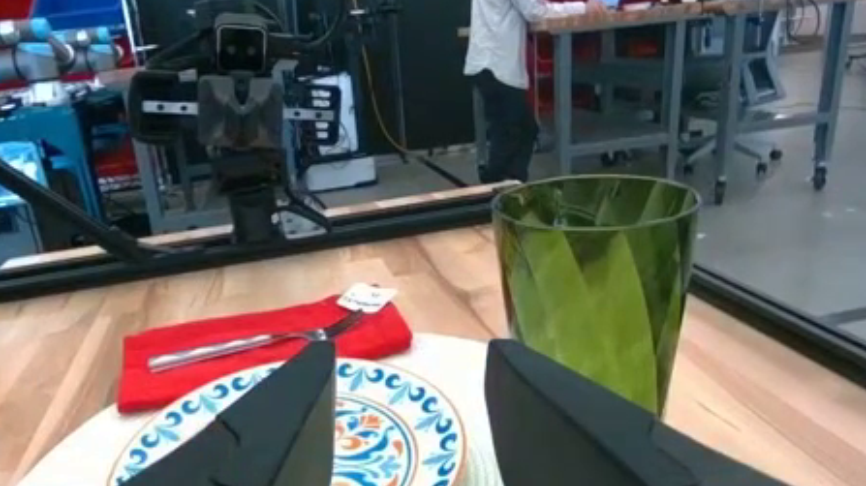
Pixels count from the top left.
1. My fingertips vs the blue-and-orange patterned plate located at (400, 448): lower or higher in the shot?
higher
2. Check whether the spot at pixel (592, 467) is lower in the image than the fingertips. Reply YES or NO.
YES
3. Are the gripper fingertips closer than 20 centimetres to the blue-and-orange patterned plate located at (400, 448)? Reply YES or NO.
NO
